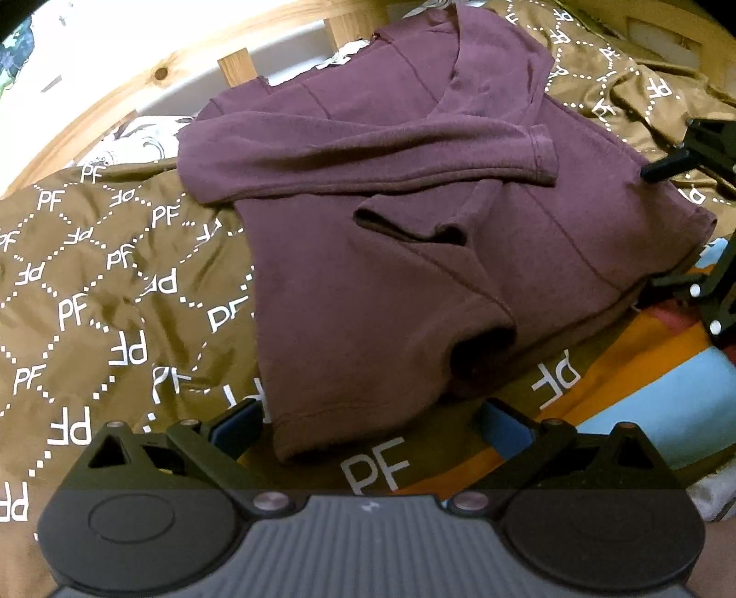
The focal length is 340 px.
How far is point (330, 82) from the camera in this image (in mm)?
328

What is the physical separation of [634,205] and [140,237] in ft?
1.43

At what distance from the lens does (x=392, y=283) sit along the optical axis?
7.56 inches

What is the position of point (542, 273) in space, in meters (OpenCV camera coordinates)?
(0.104, -0.028, 0.190)

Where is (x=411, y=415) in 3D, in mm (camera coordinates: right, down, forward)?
(16, 38, 133)

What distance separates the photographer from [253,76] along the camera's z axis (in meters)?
0.41

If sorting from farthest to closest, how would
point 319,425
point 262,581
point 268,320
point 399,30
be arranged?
point 399,30 > point 268,320 > point 319,425 > point 262,581

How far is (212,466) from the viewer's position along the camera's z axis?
0.234 feet

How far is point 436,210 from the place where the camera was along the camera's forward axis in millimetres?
232

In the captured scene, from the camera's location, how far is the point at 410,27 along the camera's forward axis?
1.212 ft

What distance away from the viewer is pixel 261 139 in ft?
0.92

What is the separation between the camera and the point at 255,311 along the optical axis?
0.21m

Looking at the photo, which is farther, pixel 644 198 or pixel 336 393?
pixel 644 198

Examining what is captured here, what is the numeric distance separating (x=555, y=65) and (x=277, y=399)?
46.7 cm

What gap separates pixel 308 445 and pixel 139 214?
30.4 cm

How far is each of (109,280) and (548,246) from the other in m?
0.34

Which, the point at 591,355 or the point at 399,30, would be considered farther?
the point at 399,30

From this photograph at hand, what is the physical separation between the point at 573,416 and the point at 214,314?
23.1 cm

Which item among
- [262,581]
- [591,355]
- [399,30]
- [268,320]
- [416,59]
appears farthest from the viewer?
[399,30]

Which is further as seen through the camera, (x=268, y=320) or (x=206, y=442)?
(x=268, y=320)

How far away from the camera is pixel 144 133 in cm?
34.1

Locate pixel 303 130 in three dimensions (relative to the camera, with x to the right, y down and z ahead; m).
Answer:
(-0.064, -0.177, 0.281)

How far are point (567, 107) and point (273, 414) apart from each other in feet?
1.24
